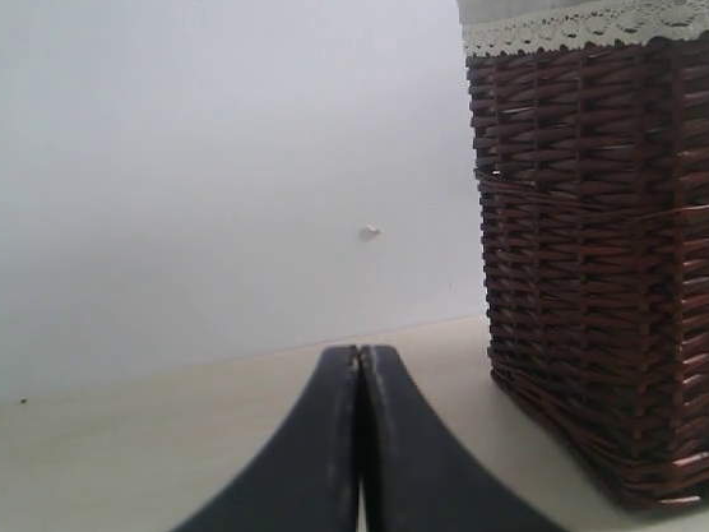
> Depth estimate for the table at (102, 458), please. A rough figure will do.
55 cm
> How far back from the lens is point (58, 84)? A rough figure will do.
60 cm
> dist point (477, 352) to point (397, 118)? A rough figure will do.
26 cm
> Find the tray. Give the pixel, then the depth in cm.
no tray in this image
